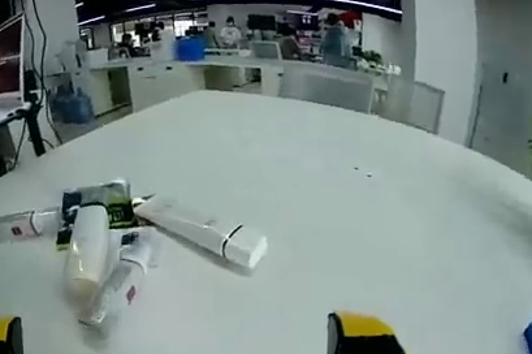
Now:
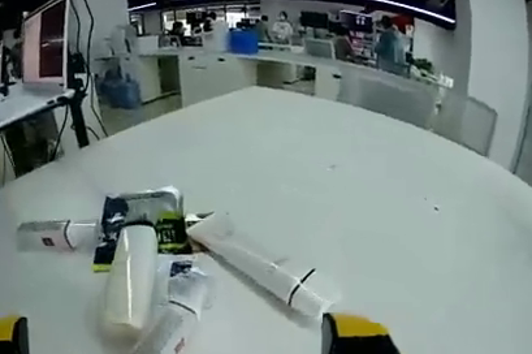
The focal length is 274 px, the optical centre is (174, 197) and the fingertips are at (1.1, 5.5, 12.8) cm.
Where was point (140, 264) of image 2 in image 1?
[94, 233]
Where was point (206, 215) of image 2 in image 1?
[149, 197]
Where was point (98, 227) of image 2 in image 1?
[58, 214]
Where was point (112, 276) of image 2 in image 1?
[71, 250]
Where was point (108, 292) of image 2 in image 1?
[69, 262]
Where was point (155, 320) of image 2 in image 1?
[108, 274]
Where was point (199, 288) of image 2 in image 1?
[145, 249]
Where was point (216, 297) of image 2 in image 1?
[160, 258]
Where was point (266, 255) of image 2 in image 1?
[199, 220]
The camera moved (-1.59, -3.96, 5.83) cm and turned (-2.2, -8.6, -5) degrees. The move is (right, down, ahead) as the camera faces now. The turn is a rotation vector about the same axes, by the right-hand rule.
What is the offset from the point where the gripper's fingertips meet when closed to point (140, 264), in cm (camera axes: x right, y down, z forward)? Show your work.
Match in image 1: (94, 233)
Lens distortion: small
Without the rotation = (94, 233) rotated by (2.2, 8.6, 5) degrees = (135, 216)
Disparity in y = 216 - 264 = -48 px
Pixels from centre = 216 - 197 = 19 px
Depth = (focal length · move down - pixels from centre · move ahead) / disparity = (274 · (-3.96) - 19 · 5.83) / (-48) = (-1085.04 - 110.77) / (-48) = -1195.81 / (-48) = 24.9 cm
Right of the camera ≈ -3.2 cm
Down from the camera ≈ 6.3 cm
Offset = (right, down, depth) - fingertips = (-3.2, 6.3, 24.9) - (1.1, 5.5, 12.8) = (-4.3, 0.8, 12.1) cm
Is that point where the fingertips would close? no
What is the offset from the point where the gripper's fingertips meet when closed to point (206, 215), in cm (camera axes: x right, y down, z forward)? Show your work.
Match in image 1: (149, 197)
Lens distortion: small
Without the rotation = (149, 197) rotated by (2.2, 8.6, 5) degrees = (191, 186)
Disparity in y = 186 - 215 = -29 px
Pixels from centre = 186 - 197 = -11 px
Depth = (focal length · move down - pixels from centre · move ahead) / disparity = (274 · (-3.96) - (-11) · 5.83) / (-29) = (-1085.04 - (-64.13)) / (-29) = -1020.91 / (-29) = 35.2 cm
Right of the camera = (x - centre x) · depth / focal length = (206 - 174) · 35.2 / 274 = 4.1 cm
Down from the camera = (y - centre y) · depth / focal length = (215 - 197) · 35.2 / 274 = 2.3 cm
Offset = (right, down, depth) - fingertips = (4.1, 2.3, 35.2) - (1.1, 5.5, 12.8) = (3.0, -3.2, 22.4) cm
Is that point where the fingertips would close? no
